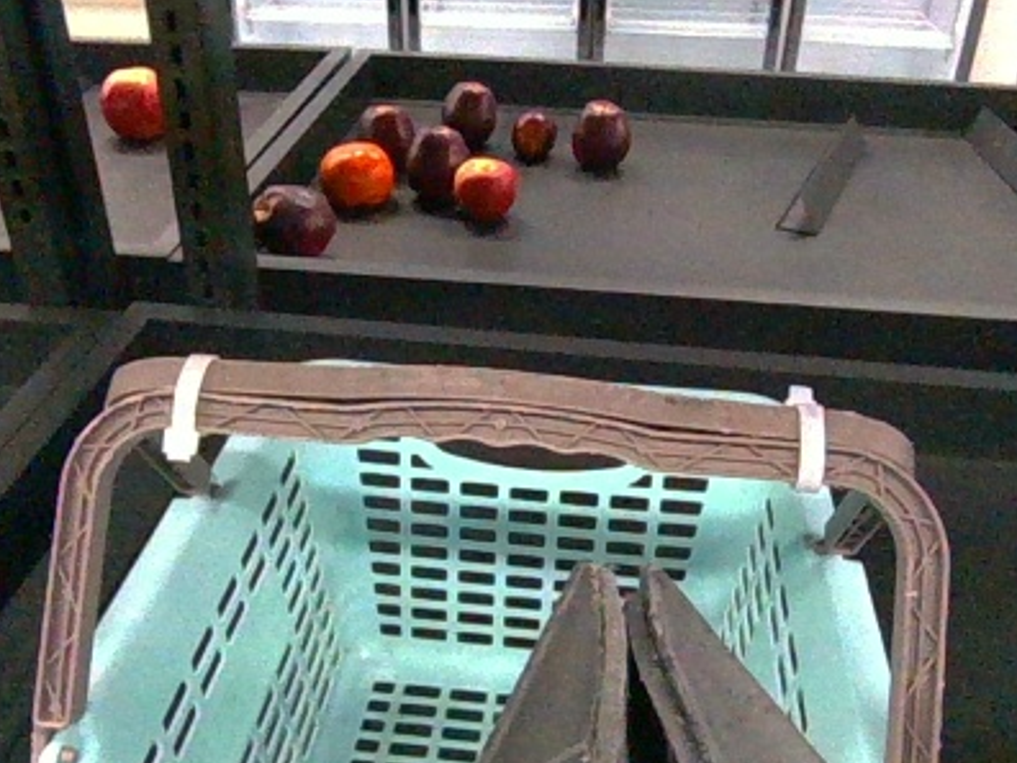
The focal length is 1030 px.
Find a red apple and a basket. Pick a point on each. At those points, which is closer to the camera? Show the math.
Red apple: pixel (486, 183), depth ≈ 117.6 cm
Basket: pixel (314, 635), depth ≈ 56.2 cm
Depths: 56.2 < 117.6
Closer to the camera: basket
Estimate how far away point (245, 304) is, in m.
0.892
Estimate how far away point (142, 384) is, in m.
0.339
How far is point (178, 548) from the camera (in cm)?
41.6
